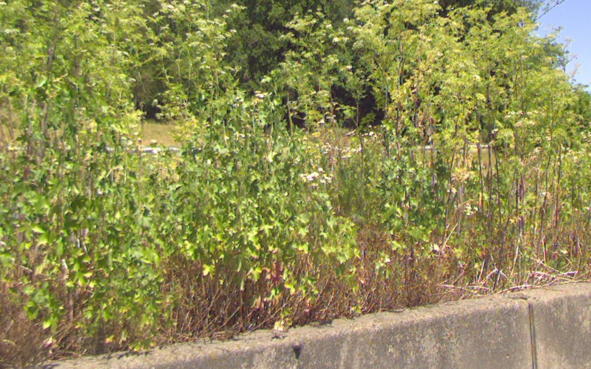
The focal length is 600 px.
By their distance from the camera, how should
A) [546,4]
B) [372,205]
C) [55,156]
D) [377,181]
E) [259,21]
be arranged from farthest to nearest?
1. [259,21]
2. [546,4]
3. [372,205]
4. [377,181]
5. [55,156]

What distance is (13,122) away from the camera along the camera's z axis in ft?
6.43

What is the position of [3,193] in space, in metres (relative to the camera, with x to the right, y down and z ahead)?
(-0.98, 0.02, 2.04)

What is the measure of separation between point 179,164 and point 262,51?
47.4 m

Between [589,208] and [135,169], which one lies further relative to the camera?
[589,208]

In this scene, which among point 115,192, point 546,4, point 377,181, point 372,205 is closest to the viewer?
point 115,192

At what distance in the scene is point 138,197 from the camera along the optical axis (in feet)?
8.23

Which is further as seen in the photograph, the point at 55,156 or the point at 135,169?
the point at 135,169

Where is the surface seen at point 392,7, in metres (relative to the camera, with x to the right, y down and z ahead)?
(0.45, -0.79, 2.74)

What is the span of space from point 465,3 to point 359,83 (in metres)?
0.92

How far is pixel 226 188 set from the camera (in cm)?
226

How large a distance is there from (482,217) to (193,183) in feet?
6.46

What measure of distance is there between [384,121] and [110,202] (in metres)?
1.33

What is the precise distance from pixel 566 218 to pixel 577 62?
0.89 metres

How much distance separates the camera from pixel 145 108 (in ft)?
222

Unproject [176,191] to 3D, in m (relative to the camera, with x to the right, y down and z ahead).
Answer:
(-0.45, 0.02, 2.29)

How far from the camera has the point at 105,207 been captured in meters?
3.02

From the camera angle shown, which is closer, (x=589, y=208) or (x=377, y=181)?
(x=377, y=181)

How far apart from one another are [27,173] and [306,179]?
5.69 ft

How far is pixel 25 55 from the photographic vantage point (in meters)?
2.15

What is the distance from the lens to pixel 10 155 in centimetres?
222

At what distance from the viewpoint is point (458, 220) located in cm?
360

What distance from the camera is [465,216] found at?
141 inches
